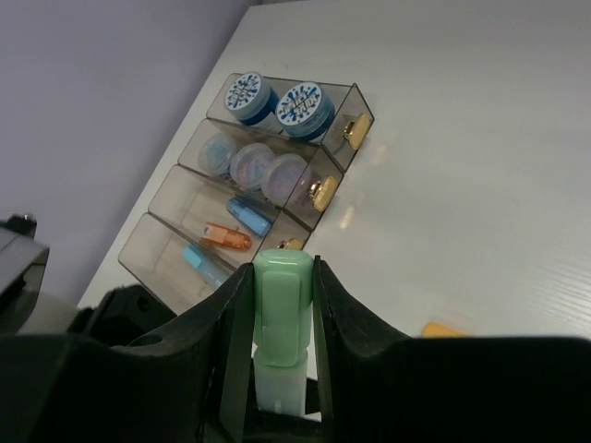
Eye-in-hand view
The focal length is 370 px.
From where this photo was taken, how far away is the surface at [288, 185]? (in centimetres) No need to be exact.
40
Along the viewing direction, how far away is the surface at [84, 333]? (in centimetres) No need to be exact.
16
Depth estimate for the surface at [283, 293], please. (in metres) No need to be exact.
0.14
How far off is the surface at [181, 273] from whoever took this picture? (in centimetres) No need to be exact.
51
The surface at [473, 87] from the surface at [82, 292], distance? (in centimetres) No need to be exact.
67
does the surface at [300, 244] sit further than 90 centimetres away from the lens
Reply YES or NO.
NO.
